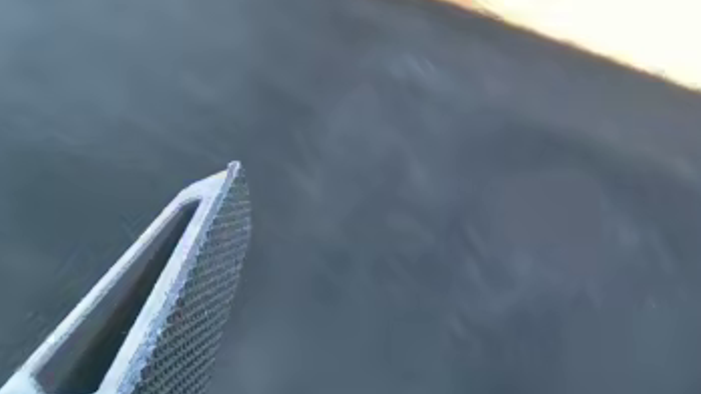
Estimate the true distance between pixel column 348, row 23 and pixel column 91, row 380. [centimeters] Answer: Approx. 34.3 centimeters
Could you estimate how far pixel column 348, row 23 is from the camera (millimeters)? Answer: Approx. 402 millimeters
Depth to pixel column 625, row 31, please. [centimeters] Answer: Approx. 41.9 centimeters
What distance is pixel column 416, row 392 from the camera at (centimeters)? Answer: Approx. 26.1 centimeters
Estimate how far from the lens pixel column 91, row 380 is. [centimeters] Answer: Approx. 8.6 centimeters
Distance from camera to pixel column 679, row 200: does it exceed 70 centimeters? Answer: Nope
